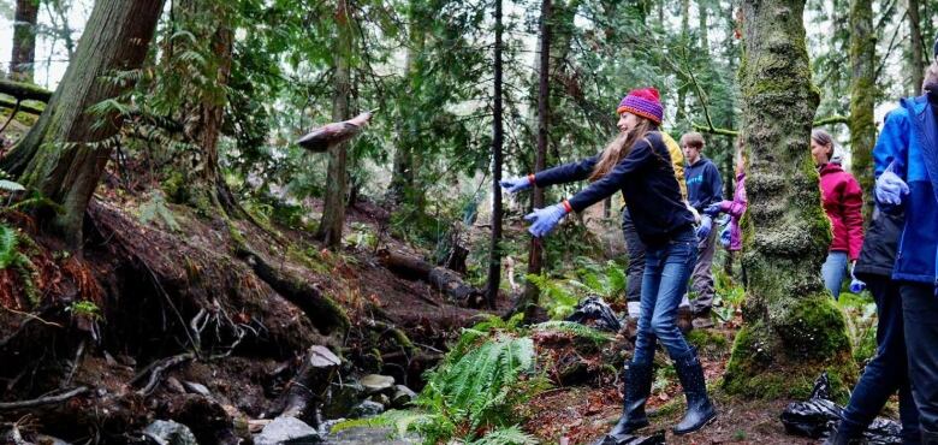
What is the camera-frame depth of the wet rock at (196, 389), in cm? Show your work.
Edge pixels: (182, 383), (211, 393)
Physical span across the line of sight ≈ 31.0 cm
Span in pixels = √((211 − 182)² + (393 − 383)²) = 31 px
Focal length ≈ 700 px
Depth = focal length × physical span / span in pixels = 700 × 31.0 / 31 = 700.0 cm
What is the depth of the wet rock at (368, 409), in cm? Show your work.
Edge pixels: (352, 409), (384, 407)
Physical span across the line of sight ≈ 36.7 cm
Span in pixels = √((384 − 352)² + (409 − 407)²) = 32 px
Depth = focal length × physical span / span in pixels = 700 × 36.7 / 32 = 802.8 cm
